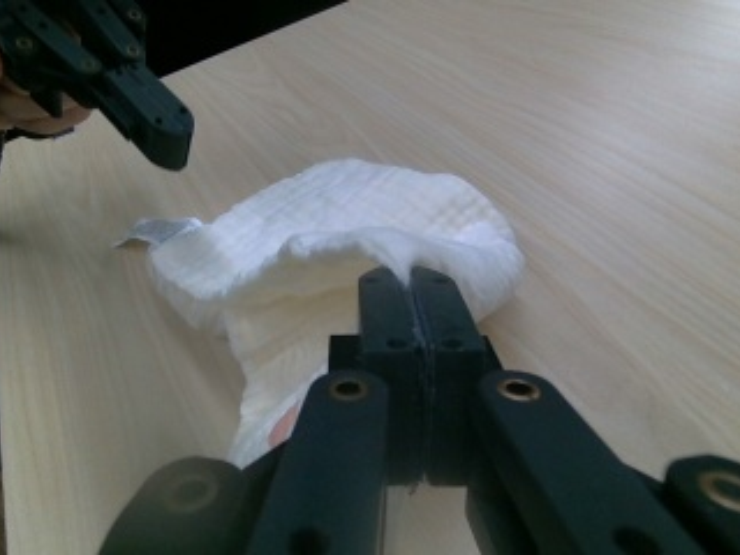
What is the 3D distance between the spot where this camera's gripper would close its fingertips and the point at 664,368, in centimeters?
15.9

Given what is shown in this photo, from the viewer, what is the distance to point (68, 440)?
0.233m

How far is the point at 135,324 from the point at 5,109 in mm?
127

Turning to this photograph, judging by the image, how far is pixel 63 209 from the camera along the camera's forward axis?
367 mm

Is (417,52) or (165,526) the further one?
(417,52)

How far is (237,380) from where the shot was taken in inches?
9.51

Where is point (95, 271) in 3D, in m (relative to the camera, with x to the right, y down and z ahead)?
(-0.173, -0.004, 0.312)

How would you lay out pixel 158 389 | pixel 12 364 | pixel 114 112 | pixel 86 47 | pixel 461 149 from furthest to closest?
pixel 461 149 → pixel 12 364 → pixel 158 389 → pixel 86 47 → pixel 114 112

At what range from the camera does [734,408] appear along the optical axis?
0.199 m

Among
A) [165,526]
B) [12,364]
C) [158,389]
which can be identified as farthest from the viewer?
[12,364]

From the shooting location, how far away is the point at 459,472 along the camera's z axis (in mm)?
78

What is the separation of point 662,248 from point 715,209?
0.140 feet

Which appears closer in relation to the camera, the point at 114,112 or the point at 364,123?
the point at 114,112

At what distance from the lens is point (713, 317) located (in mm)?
227

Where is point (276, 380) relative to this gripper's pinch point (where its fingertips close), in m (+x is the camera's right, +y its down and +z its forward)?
(-0.041, 0.032, 0.075)

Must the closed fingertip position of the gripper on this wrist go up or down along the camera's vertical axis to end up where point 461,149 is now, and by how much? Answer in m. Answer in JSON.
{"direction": "up", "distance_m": 0.093}

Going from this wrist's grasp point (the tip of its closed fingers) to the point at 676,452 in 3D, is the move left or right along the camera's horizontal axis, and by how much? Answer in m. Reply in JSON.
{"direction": "right", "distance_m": 0.110}

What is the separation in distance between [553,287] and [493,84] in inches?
8.11

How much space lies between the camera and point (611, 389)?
0.693 feet

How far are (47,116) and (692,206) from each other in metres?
0.345

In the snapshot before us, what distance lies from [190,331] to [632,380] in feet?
0.699

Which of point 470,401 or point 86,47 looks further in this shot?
point 86,47

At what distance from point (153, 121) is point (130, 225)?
0.565ft

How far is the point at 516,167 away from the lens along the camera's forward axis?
31.7cm

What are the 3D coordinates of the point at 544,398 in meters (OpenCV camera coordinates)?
(0.024, 0.016, 0.068)

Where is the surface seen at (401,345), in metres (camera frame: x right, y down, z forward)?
(0.005, 0.011, 0.082)

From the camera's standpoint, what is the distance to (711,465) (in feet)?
0.188
